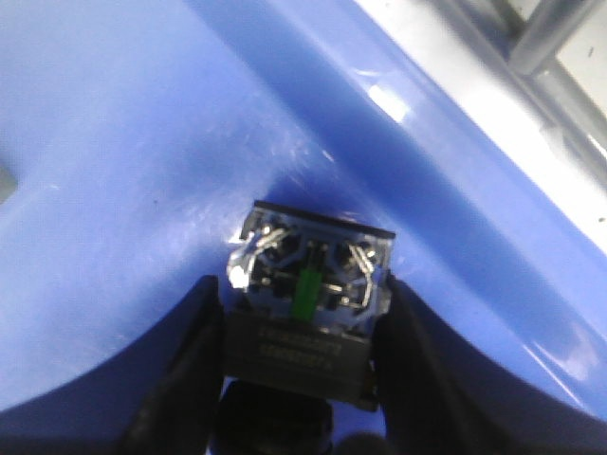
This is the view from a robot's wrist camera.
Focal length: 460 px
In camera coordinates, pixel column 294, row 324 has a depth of 10.8 centimetres.
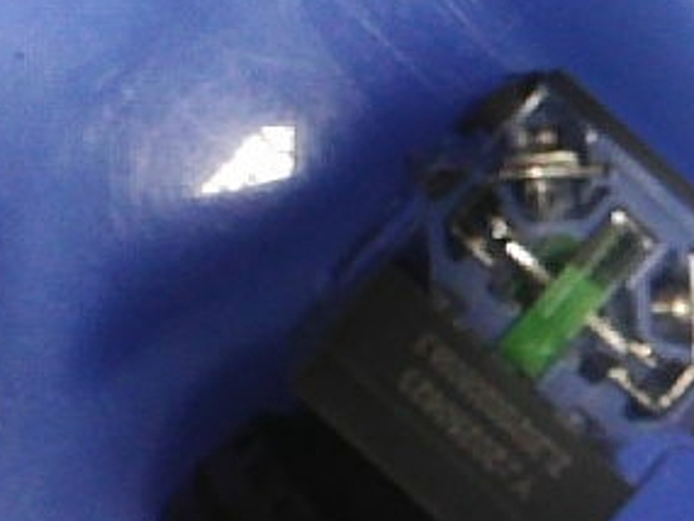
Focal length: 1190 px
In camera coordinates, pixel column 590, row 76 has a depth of 13.6 centimetres.
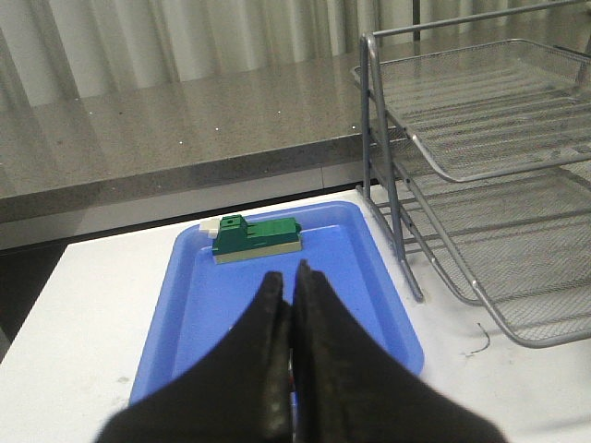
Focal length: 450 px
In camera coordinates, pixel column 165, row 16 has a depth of 115.3 centimetres.
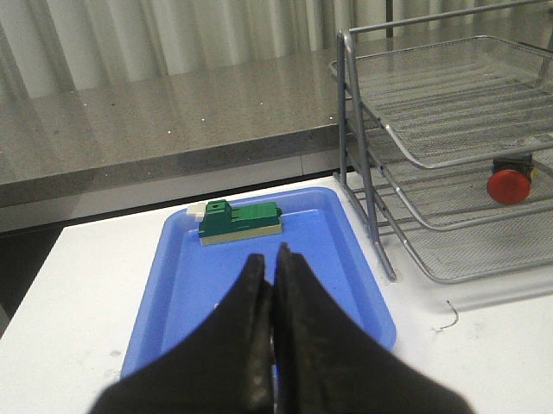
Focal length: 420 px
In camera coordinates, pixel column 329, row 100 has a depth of 82.7 centimetres.
